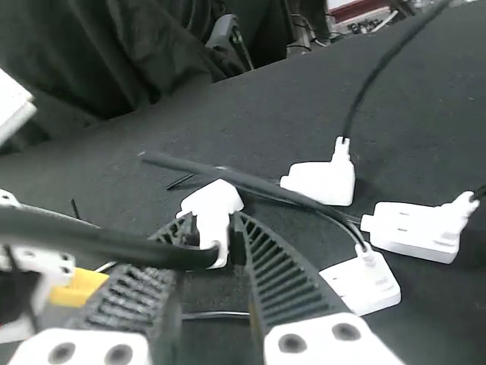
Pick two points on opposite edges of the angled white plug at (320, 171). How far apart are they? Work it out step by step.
Physical size ≈ 5.0 cm
Edge pixels: (289, 171), (354, 171)
Apparent size = 354 − 289 = 65 px
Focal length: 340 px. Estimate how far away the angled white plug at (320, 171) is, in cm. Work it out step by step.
Depth = focal length × physical size ÷ apparent size = 340 × 5.0 ÷ 65 = 26.2 cm
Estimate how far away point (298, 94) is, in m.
0.353
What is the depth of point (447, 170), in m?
0.244
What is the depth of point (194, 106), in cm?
41.1
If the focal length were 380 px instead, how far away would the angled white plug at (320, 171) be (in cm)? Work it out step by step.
Depth = focal length × physical size ÷ apparent size = 380 × 5.0 ÷ 65 = 29.2 cm
